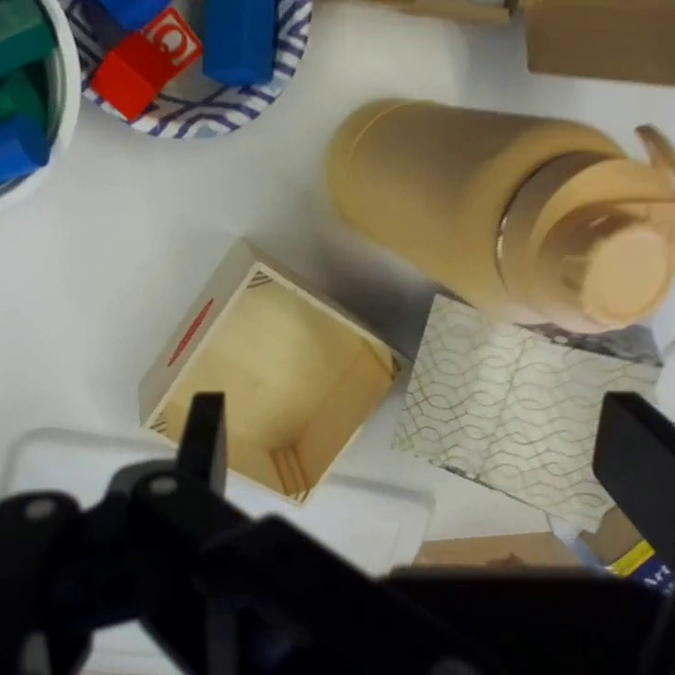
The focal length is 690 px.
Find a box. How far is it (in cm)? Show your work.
Location: (268, 345)
Edge pixels: (181, 324), (351, 438)
Size in pixels = √((351 − 181)² + (438 − 324)²) = 205 px
Actual size ≈ 14.4 cm
Depth = focal length × actual size ÷ size in pixels = 690 × 14.4 ÷ 205 = 48.5 cm
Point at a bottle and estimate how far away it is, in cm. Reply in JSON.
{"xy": [551, 226], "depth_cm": 28.2}
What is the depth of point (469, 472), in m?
0.456
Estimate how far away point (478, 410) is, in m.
0.448
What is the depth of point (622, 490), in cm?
14.7
